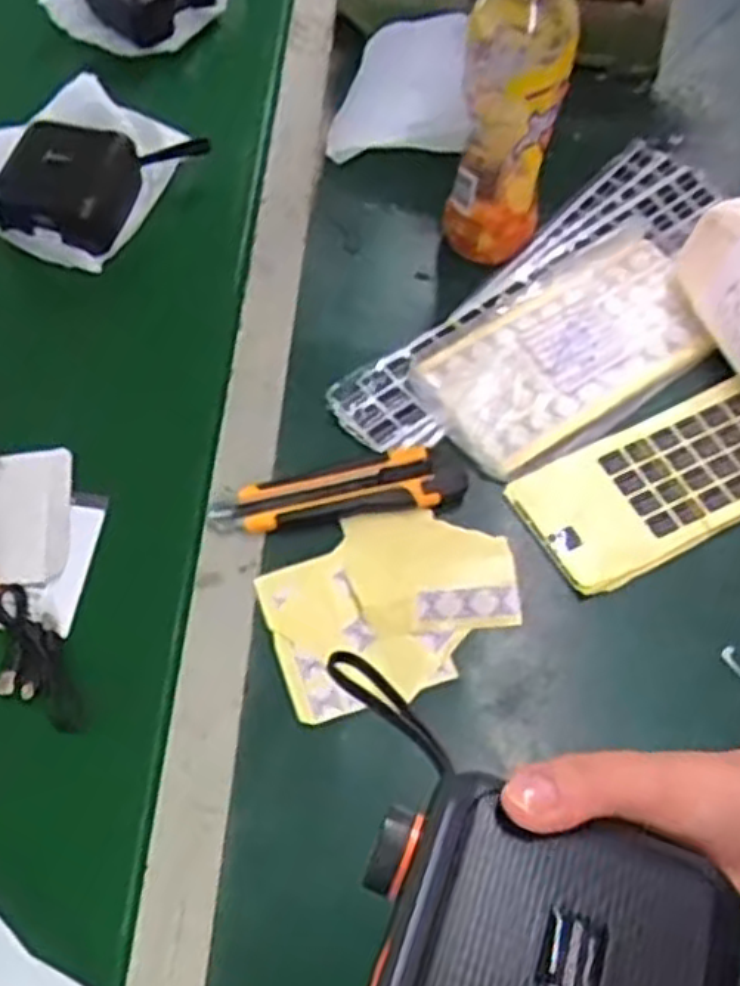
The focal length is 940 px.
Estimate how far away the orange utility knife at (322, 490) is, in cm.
59.8
